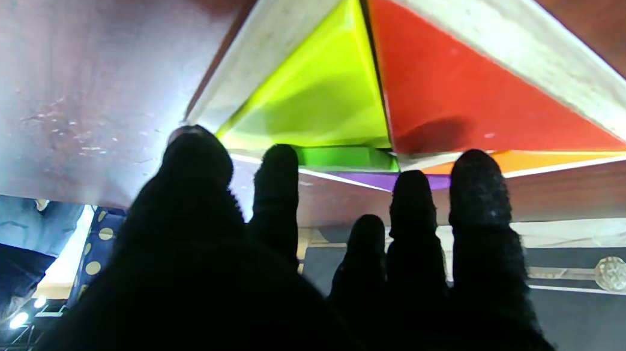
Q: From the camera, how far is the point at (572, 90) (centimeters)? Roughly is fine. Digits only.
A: 9
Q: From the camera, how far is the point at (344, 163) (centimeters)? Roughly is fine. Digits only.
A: 15
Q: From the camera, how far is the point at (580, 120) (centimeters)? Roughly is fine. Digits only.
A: 10
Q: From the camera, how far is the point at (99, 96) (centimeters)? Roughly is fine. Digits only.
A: 13
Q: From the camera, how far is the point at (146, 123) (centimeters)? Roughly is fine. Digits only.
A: 15
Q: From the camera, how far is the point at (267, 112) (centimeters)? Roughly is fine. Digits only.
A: 11
